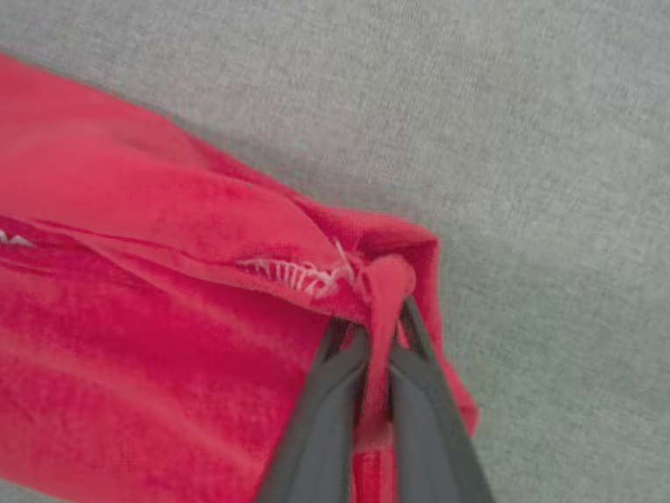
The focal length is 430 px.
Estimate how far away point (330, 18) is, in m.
0.172
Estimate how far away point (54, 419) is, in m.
0.149
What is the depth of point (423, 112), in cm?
16.5
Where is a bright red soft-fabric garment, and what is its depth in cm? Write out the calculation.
Pixel: (78, 286)
Edges: (1, 475), (146, 110)
Span in pixels = sqrt((146 - 1)^2 + (475 - 110)^2) = 393 px
Actual span: about 14.2 cm
Distance = focal length * actual span / span in pixels = 430 * 14.2 / 393 = 15.5 cm
